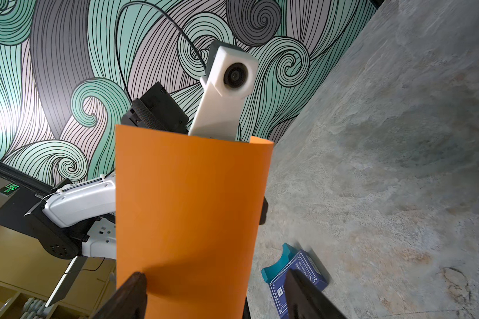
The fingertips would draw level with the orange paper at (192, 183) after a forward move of 0.8 cm.
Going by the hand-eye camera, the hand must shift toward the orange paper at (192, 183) up.
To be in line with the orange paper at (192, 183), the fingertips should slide 0.9 cm left.
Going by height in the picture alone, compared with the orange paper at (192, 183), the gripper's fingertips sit lower.
